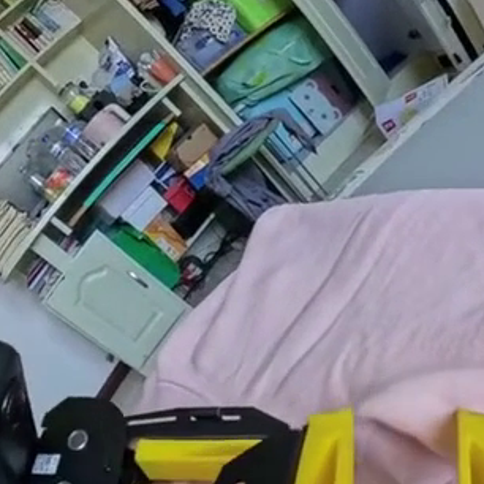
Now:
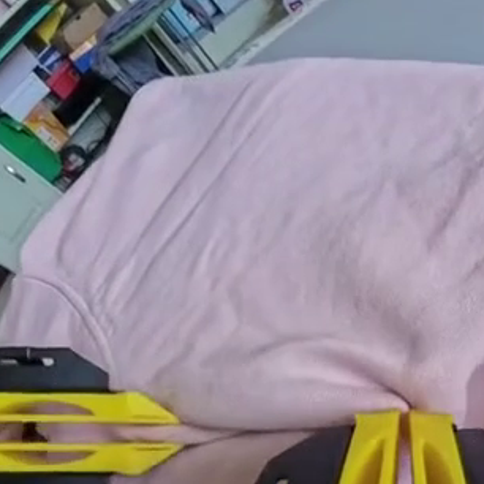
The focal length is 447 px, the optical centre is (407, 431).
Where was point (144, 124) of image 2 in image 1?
[268, 248]
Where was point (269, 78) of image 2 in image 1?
[383, 209]
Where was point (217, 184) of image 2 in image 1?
[345, 309]
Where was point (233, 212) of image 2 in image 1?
[362, 336]
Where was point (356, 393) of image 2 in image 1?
out of view
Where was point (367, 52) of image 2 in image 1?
[468, 179]
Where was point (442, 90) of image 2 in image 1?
out of view
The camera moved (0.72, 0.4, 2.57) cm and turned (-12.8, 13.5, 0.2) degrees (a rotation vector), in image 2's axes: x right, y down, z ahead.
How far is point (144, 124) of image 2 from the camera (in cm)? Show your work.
Match in image 1: (268, 248)
Lens distortion: too large to triangulate
Depth ≈ 38.0 cm
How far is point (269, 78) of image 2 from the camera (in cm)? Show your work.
Match in image 1: (383, 209)
Lens distortion: too large to triangulate
Depth ≈ 30.5 cm
